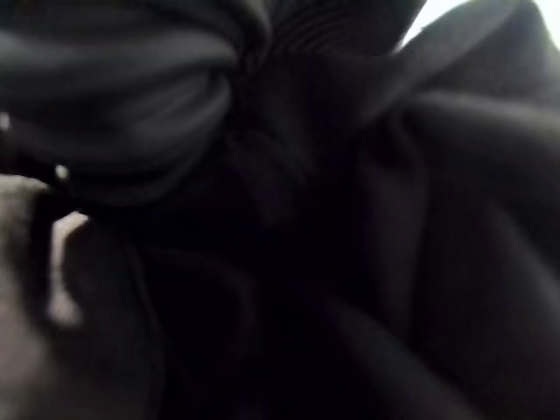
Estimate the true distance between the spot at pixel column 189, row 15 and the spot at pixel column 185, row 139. About 3.0 cm.
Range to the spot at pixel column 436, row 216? Depth: 6.0 cm.
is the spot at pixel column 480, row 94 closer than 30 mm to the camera no
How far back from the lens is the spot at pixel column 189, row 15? That's 6.2 cm.
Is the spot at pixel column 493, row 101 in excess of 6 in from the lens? no
